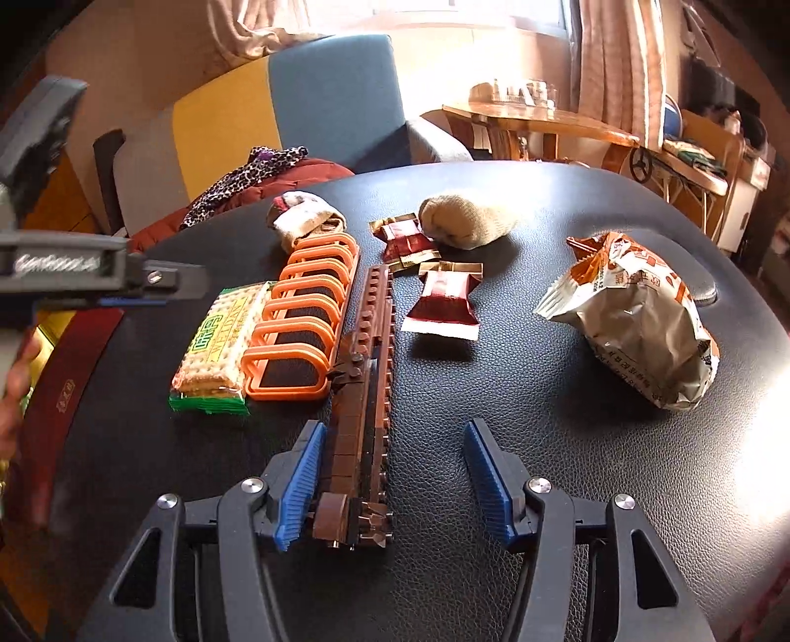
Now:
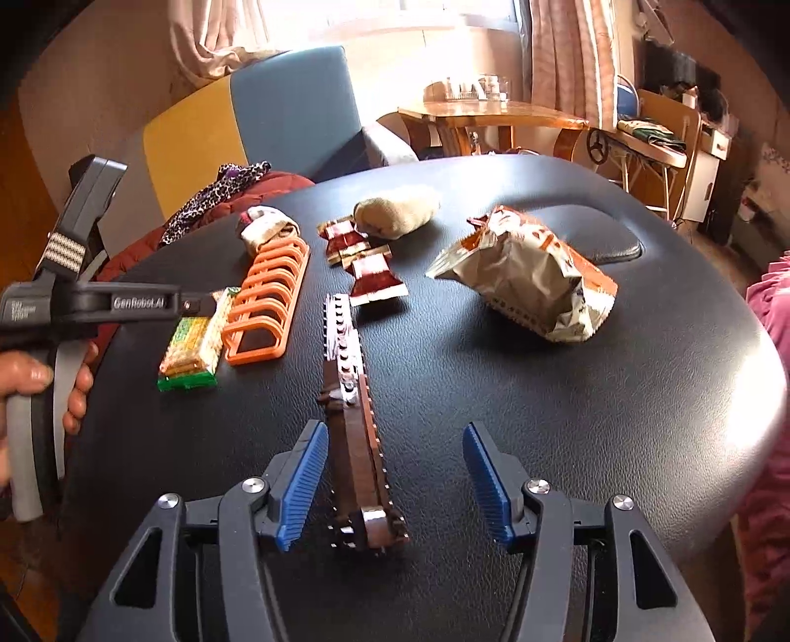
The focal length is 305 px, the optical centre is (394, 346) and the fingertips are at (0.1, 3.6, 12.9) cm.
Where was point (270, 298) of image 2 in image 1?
[311, 315]
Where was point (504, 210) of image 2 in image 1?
[625, 239]
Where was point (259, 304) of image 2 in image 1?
[296, 322]
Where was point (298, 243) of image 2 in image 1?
[347, 241]
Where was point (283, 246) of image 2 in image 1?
[328, 243]
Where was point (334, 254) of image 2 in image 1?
[393, 261]
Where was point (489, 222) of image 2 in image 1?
[609, 253]
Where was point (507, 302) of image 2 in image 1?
[625, 358]
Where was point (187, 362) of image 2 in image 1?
[209, 379]
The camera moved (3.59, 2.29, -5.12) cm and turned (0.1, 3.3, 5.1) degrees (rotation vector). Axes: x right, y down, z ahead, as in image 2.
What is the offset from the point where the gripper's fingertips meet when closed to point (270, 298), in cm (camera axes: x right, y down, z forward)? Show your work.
In image 1: (311, 315)
Lens distortion: too large to triangulate
Estimated depth ≈ 21.8 cm
Right of the camera ≈ -9.5 cm
Down from the camera ≈ -3.7 cm
From the fingertips = (right, down, depth) - fingertips = (-9.5, -3.7, 21.8) - (0.1, 3.6, 12.9) = (-9.6, -7.3, 8.9) cm
Between the fingers? no
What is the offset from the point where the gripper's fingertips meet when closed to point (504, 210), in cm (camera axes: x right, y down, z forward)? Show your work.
In image 1: (625, 239)
Lens distortion: too large to triangulate
Estimated depth ≈ 17.4 cm
Right of the camera ≈ 7.2 cm
Down from the camera ≈ -8.9 cm
From the fingertips = (right, down, depth) - fingertips = (7.2, -8.9, 17.4) - (0.1, 3.6, 12.9) = (7.1, -12.5, 4.5) cm
Between the fingers? no
